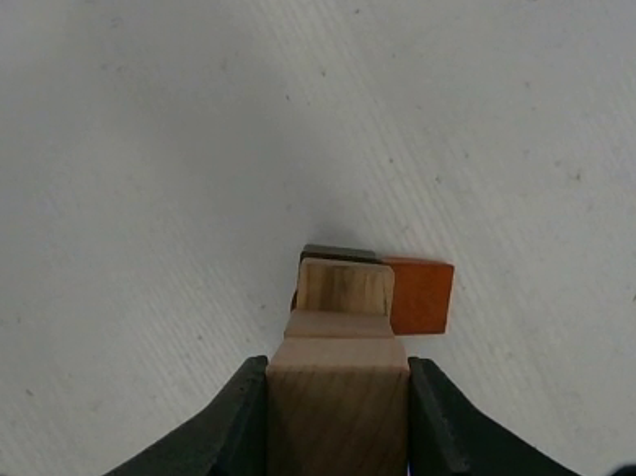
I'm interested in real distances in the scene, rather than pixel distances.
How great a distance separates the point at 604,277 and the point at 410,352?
0.089 m

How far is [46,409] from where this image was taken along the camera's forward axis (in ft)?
0.921

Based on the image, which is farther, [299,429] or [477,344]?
[477,344]

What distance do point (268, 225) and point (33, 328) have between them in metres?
0.111

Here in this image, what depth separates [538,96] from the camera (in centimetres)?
26.2

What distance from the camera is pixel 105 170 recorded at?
0.271 meters

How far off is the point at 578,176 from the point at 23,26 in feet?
0.769

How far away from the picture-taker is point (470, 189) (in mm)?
266

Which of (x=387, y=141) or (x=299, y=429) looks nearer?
(x=299, y=429)

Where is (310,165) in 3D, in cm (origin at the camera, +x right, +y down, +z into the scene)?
(-0.3, -3.0, 26.8)

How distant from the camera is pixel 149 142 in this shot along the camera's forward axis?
27.0 centimetres

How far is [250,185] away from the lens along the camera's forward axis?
0.883 ft

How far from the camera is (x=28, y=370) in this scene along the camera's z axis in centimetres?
27.9

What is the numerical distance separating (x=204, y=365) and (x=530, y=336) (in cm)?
14.1

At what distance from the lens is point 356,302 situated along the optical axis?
0.200m

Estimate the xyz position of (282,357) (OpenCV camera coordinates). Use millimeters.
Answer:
(-7, 25, 134)

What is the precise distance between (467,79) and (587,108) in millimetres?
51

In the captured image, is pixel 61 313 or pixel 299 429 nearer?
pixel 299 429

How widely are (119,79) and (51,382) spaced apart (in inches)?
5.21

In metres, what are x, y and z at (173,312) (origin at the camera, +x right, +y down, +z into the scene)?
(-0.061, 0.032, 0.275)

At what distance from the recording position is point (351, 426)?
4.99 inches
